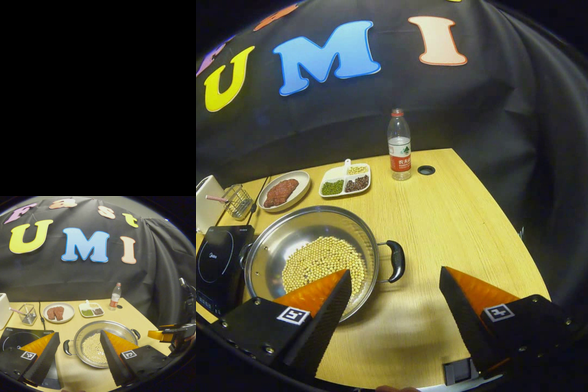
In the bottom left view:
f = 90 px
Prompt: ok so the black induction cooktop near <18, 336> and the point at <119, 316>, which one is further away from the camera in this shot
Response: I think the point at <119, 316>.

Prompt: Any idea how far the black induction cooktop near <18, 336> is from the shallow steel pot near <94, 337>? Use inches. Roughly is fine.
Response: I'd say 16 inches.

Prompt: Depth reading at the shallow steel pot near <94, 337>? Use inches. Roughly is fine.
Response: Roughly 16 inches.

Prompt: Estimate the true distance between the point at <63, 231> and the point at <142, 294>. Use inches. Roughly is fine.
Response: Roughly 44 inches.

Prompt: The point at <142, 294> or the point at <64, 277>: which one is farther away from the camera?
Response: That would be the point at <142, 294>.

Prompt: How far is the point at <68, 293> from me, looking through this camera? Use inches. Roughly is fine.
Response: Around 28 inches.

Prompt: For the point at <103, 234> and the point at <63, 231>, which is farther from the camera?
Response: The farther one is the point at <103, 234>.

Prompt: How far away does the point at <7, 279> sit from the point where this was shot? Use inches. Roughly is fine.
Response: It's 16 inches away.

